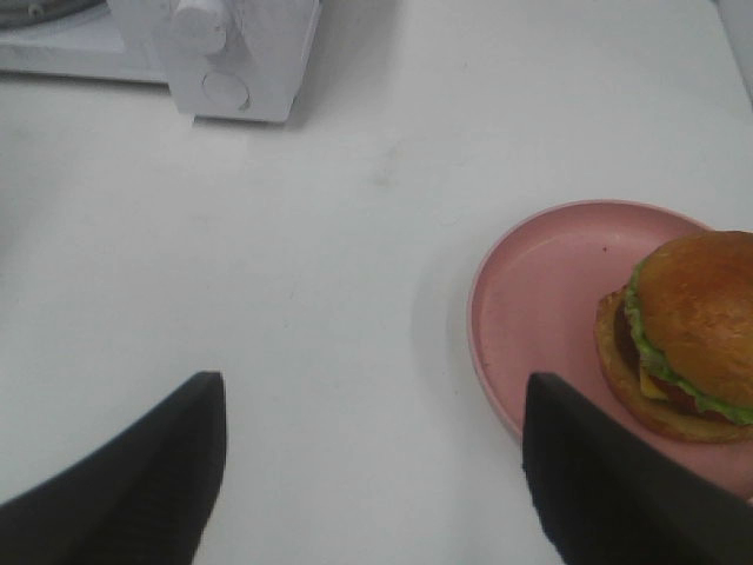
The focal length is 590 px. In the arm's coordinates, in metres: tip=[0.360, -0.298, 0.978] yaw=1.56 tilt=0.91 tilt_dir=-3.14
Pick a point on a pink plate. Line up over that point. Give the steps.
Pink plate: pixel (541, 293)
Going straight down, the gripper lands at: (371, 539)
Offset right in the picture: about 0.116 m
Offset up in the picture: about 0.151 m
Picture right, in the arm's axes = (cos(yaw), sin(yaw)) = (cos(1.56), sin(1.56)) = (0.011, 1.000)
Picture up, in the arm's axes = (-sin(yaw), cos(yaw)) = (-1.000, 0.011)
Move = offset right * picture right + offset up * picture up = 0.116 * (0.011, 1.000) + 0.151 * (-1.000, 0.011) = (-0.150, 0.118) m
Target = tip + move = (0.360, -0.298) + (-0.150, 0.118) = (0.210, -0.180) m
Distance to move = sqrt((-0.150)^2 + 0.118^2) = 0.191 m
Lined up already (within 0.02 m)? 0.191 >= 0.02, so no
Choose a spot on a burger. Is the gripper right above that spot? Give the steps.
Burger: pixel (688, 336)
Going straight down, the gripper lands at: (371, 539)
Offset right in the picture: about 0.159 m
Offset up in the picture: about 0.085 m
Picture right, in the arm's axes = (cos(yaw), sin(yaw)) = (cos(1.56), sin(1.56)) = (0.011, 1.000)
Picture up, in the arm's axes = (-sin(yaw), cos(yaw)) = (-1.000, 0.011)
Move = offset right * picture right + offset up * picture up = 0.159 * (0.011, 1.000) + 0.085 * (-1.000, 0.011) = (-0.083, 0.160) m
Target = tip + move = (0.360, -0.298) + (-0.083, 0.160) = (0.277, -0.138) m
Distance to move = sqrt((-0.083)^2 + 0.160^2) = 0.180 m
Lined up (within 0.02 m)? 0.180 >= 0.02, so no
